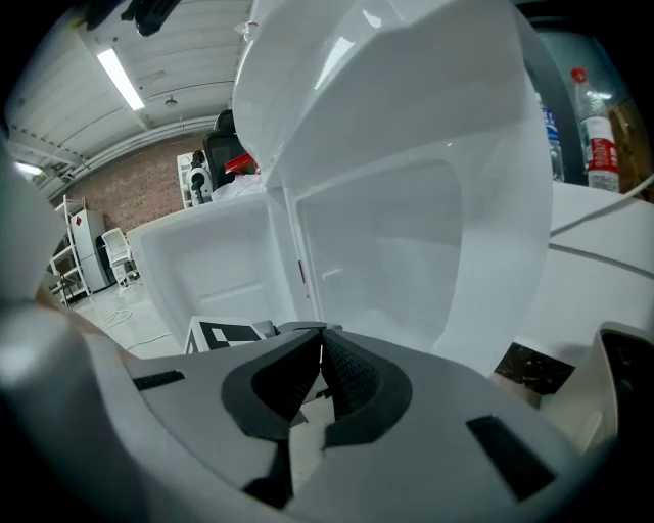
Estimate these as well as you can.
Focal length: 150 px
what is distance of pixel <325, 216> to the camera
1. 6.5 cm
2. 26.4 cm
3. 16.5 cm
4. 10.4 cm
2
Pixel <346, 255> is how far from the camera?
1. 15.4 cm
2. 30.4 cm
2
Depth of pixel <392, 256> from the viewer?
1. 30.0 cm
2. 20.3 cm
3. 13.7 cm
1
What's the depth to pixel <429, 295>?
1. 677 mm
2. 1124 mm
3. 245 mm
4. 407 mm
3
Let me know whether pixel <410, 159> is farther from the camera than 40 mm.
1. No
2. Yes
2
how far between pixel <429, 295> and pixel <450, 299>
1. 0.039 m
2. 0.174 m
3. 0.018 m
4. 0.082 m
1
